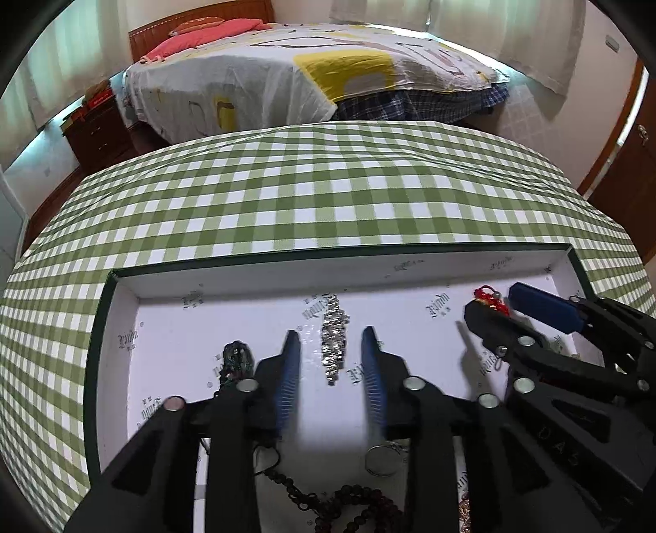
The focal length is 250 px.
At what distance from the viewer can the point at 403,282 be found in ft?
0.477

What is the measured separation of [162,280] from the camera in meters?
0.121

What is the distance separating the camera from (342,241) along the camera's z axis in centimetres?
16.8

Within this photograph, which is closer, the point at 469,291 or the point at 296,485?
the point at 296,485

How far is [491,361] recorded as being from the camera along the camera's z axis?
124mm

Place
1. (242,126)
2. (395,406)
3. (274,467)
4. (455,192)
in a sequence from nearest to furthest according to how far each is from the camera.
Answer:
1. (395,406)
2. (274,467)
3. (455,192)
4. (242,126)

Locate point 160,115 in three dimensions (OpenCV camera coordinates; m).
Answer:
(-0.736, -0.680, 0.726)

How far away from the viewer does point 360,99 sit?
0.356 m

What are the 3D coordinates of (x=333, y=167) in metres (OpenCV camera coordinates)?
(0.001, -0.092, 0.205)

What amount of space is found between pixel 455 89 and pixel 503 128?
0.919m

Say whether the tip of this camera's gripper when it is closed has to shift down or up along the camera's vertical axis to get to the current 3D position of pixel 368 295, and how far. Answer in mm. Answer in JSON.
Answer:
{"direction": "up", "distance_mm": 22}

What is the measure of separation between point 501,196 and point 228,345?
0.847 feet

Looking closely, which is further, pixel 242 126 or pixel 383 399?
pixel 242 126

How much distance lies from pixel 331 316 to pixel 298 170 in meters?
0.136

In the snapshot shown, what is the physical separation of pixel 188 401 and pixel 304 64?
1.292 ft

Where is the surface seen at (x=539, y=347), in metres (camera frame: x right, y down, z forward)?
(0.078, 0.028, 0.067)

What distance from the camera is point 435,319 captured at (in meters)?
0.138

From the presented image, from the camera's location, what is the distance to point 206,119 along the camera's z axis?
48.3cm

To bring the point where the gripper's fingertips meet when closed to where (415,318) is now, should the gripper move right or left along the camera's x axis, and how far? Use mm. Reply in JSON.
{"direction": "right", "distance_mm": 48}

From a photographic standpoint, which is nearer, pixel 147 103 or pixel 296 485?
pixel 296 485

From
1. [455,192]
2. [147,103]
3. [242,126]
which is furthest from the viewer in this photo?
[147,103]

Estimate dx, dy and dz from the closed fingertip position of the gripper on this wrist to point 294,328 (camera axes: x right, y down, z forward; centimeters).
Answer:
(-2.0, -0.6, 0.3)

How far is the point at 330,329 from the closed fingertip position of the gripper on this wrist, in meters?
0.006

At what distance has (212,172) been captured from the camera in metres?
0.209

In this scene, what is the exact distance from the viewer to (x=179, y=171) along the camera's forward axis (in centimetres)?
21.1

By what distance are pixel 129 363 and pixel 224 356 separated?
0.074 m

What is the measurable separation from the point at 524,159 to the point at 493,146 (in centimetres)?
7.1
